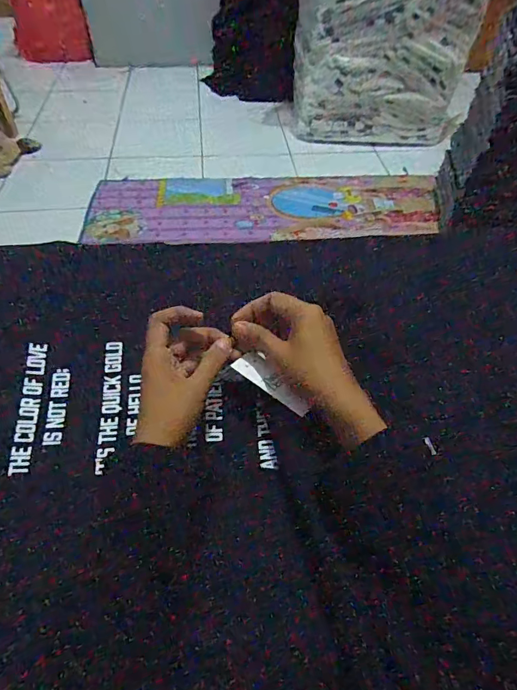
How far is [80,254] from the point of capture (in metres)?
0.461

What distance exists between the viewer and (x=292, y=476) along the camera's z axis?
14.49 inches

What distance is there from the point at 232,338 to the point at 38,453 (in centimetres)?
19.9

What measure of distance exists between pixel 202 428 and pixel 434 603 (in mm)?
236

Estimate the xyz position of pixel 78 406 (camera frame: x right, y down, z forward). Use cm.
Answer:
(-17.1, 6.0, 39.8)

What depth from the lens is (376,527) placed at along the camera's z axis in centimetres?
33.3

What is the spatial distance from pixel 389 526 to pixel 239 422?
0.159m

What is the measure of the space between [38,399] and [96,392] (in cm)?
5.2

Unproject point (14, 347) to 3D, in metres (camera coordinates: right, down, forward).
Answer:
(-0.234, 0.005, 0.409)

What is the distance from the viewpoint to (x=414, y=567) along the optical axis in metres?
0.312

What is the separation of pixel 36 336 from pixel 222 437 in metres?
0.212

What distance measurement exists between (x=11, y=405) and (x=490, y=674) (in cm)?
43.4

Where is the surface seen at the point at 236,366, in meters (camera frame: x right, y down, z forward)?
(-0.021, 0.021, 0.381)

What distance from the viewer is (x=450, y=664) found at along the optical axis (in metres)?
0.273

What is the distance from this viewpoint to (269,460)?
0.375 meters

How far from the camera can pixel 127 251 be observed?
18.50 inches

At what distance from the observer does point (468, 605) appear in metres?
0.284

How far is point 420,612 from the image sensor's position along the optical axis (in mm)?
298
